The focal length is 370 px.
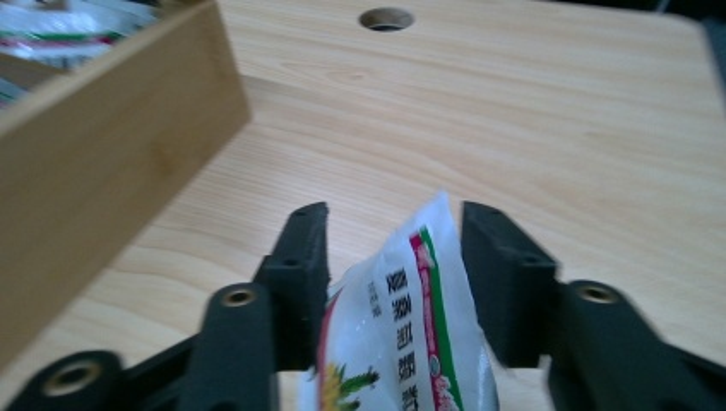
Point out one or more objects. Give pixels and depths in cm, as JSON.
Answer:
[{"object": "white sachet", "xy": [403, 326], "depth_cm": 8.6}]

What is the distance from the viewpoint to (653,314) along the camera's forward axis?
15.3 centimetres

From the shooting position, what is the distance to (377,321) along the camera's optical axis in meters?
0.09

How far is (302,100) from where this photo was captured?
0.836 ft

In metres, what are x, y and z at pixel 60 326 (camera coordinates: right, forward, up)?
(-0.127, 0.156, -0.051)

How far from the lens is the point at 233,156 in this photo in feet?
0.72

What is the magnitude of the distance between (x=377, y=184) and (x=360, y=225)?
2.9cm

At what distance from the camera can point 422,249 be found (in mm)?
92

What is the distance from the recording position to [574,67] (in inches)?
10.76

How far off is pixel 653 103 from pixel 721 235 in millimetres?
107

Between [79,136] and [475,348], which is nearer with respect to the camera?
[475,348]

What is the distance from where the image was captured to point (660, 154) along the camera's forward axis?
212 millimetres

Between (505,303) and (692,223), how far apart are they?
171 mm

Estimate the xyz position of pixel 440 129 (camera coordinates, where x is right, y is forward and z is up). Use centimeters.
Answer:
(4.9, 23.2, 4.7)

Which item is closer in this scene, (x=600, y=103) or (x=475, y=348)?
(x=475, y=348)

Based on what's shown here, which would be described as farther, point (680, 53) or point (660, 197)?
point (680, 53)

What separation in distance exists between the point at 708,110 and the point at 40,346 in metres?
0.38

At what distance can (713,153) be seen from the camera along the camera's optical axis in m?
0.21
